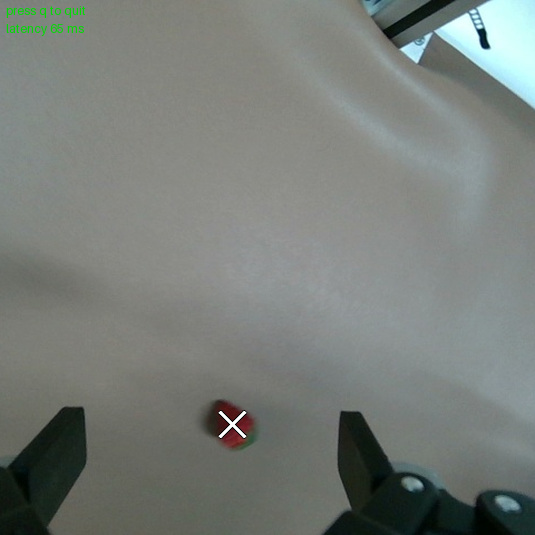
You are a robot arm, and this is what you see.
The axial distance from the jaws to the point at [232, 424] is 16.9 cm.
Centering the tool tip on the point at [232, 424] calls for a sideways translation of 0.4 cm to the right.
